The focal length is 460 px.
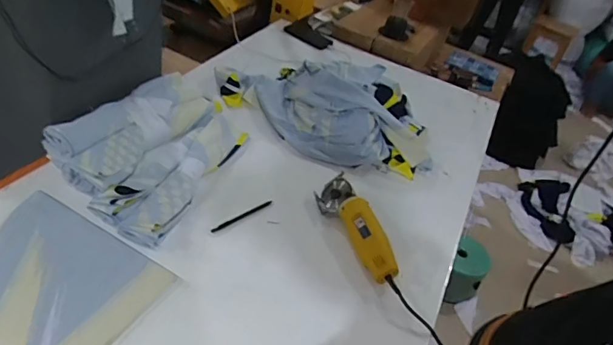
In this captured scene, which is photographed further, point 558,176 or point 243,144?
point 558,176

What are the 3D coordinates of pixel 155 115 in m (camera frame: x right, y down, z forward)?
(-0.314, -0.118, 0.957)

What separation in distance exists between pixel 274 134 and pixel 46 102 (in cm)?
47.4

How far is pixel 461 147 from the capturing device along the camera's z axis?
46.47 inches

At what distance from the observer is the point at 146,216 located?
0.803 m

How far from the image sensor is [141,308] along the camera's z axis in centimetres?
70.4

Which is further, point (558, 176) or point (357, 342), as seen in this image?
point (558, 176)

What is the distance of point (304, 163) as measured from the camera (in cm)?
103.2

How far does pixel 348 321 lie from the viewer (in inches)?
29.14

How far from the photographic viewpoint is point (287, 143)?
1.074 metres

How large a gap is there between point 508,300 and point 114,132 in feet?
5.041

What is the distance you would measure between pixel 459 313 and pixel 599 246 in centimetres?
83.1

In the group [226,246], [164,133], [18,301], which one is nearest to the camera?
[18,301]

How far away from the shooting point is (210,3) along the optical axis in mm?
1722

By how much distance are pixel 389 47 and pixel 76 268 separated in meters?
1.067

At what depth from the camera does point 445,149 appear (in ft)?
3.730

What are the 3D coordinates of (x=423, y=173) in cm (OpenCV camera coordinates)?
(27.1, 0.2, 106.6)

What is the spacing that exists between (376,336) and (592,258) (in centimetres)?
175.0

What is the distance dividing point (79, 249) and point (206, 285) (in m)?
0.214

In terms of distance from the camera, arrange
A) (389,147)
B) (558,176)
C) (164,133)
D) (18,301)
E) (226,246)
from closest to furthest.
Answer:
(18,301) → (226,246) → (164,133) → (389,147) → (558,176)

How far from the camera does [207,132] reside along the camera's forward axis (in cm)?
99.1

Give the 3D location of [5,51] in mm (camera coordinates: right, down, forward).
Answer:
(-551, -222, 846)

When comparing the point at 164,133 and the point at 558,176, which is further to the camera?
the point at 558,176
